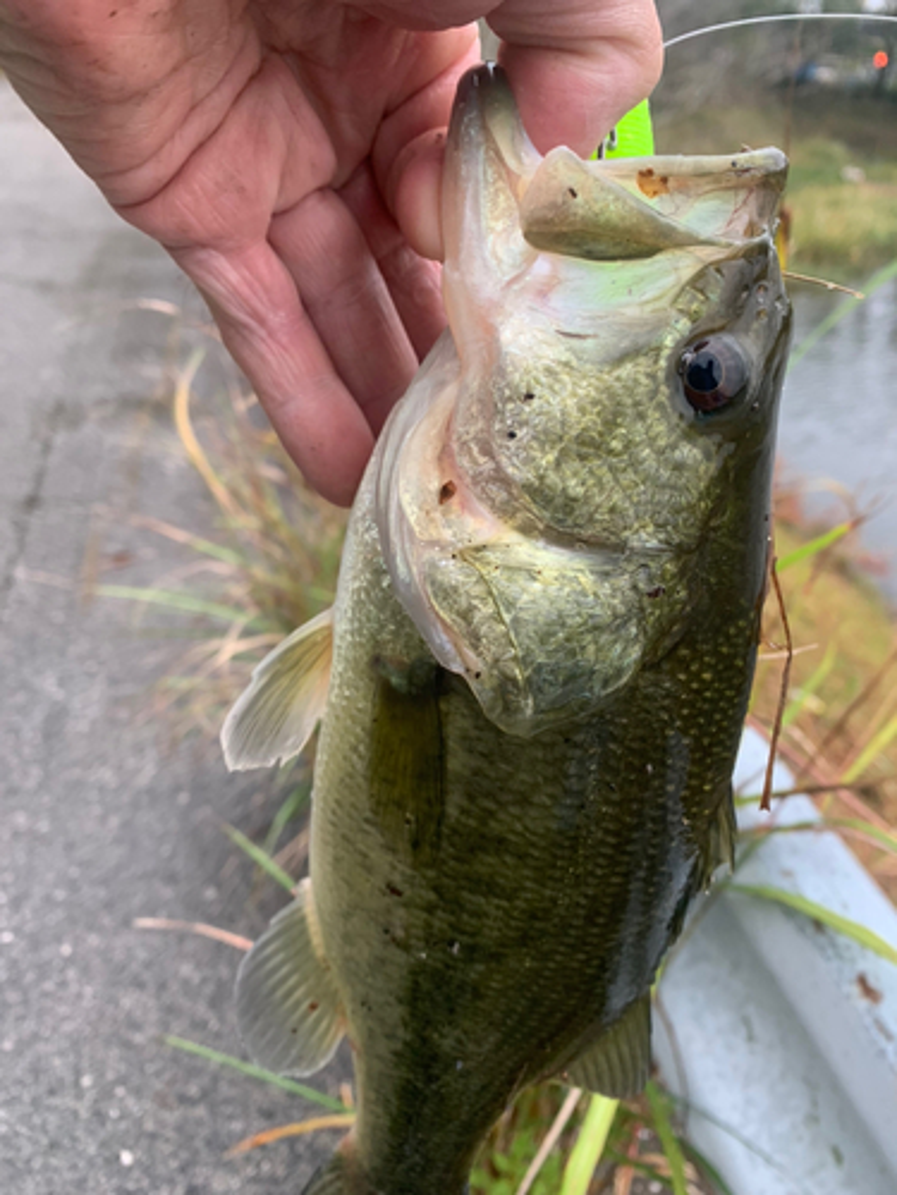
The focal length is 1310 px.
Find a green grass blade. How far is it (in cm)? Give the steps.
Position in the image: (257, 1074)
Edges: (166, 1038), (348, 1110)
Size in the image = sqrt((348 - 166)^2 + (1110 - 1038)^2) = 196 px
Real size ≈ 5.5 cm
Depth = focal length * real size / size in the image = 1310 * 5.5 / 196 = 36.8 cm
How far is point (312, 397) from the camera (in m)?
0.305
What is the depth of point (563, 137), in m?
0.261
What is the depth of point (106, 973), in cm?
40.1
